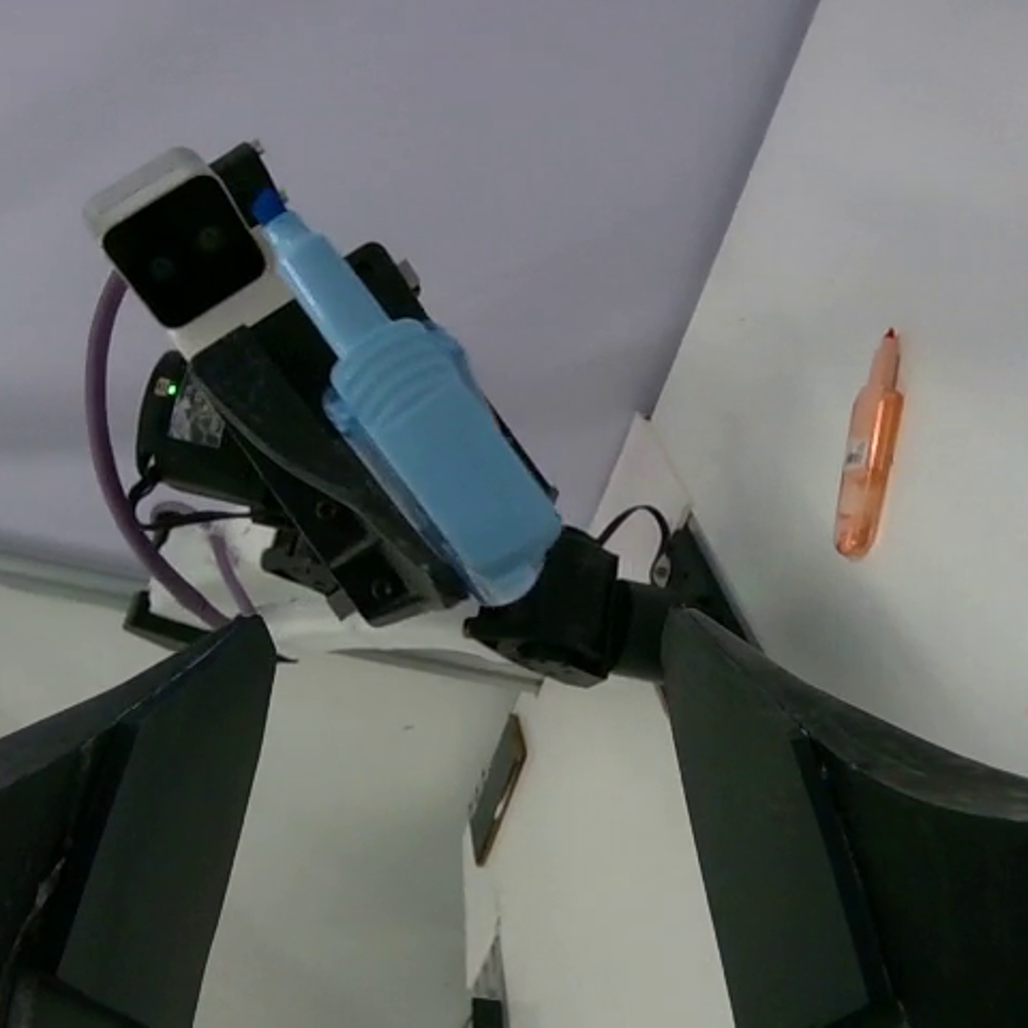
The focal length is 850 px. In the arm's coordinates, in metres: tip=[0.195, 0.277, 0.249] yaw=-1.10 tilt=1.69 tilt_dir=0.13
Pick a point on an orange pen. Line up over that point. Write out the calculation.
Orange pen: at (874, 418)
Where the gripper would land: right of the image
Gap right in the image ≈ -0.002 m
Gap up in the image ≈ 0.267 m
Image right, in the arm's axes = (cos(yaw), sin(yaw)) = (cos(-1.10), sin(-1.10)) = (0.454, -0.891)
Image up, in the arm's axes = (-sin(yaw), cos(yaw)) = (0.891, 0.454)
Move = gap right × image right + gap up × image up = -0.002 × (0.454, -0.891) + 0.267 × (0.891, 0.454) = (0.237, 0.123) m
New position = tip + move = (0.195, 0.277) + (0.237, 0.123) = (0.432, 0.400) m
Distance to move = √(0.237² + 0.123²) = 0.267 m
Lined up already (within 0.02 m)? 0.267 ≥ 0.02, so no
